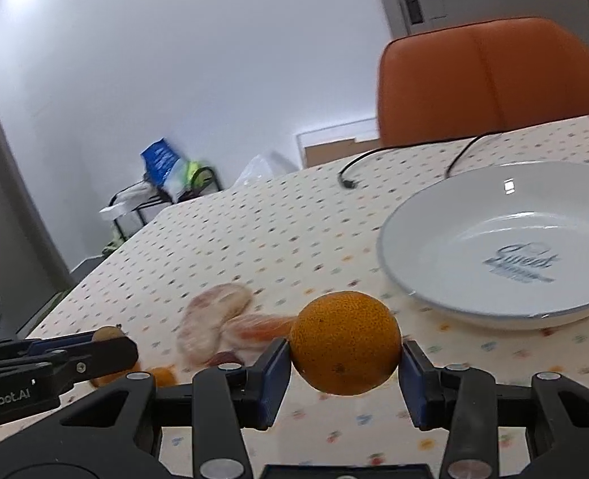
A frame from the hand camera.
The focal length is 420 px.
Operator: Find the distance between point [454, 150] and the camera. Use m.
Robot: 0.53
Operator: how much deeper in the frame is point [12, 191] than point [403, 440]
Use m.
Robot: 2.20
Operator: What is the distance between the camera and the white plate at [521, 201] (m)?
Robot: 0.33
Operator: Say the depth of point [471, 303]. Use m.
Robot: 0.26
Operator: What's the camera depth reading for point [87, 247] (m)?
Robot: 2.78
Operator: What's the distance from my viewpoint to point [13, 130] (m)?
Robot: 2.38
